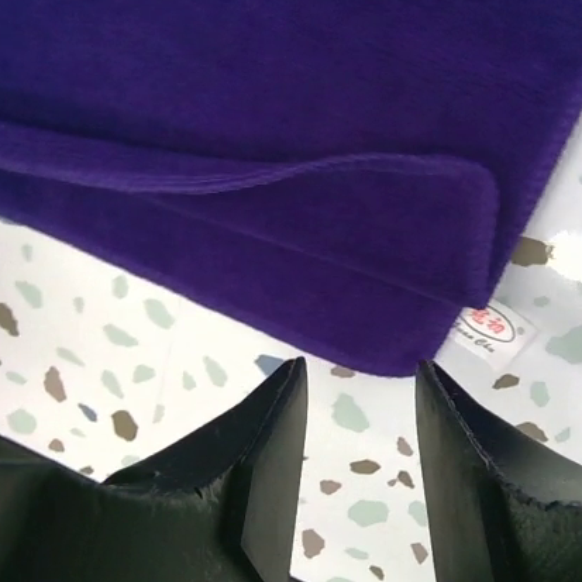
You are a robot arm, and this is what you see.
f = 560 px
how far to the deep purple terry-cloth towel at column 314, row 145 from the fingertips
Use a full sentence. Answer: The separation between the fingertips and the deep purple terry-cloth towel at column 314, row 145 measures 8.3 cm.
Need the left-right offset of the white label at column 492, row 333 wrt the fingertips. Use a full sentence. Answer: The side-to-side move that centers the gripper on the white label at column 492, row 333 is 4.9 cm to the right.
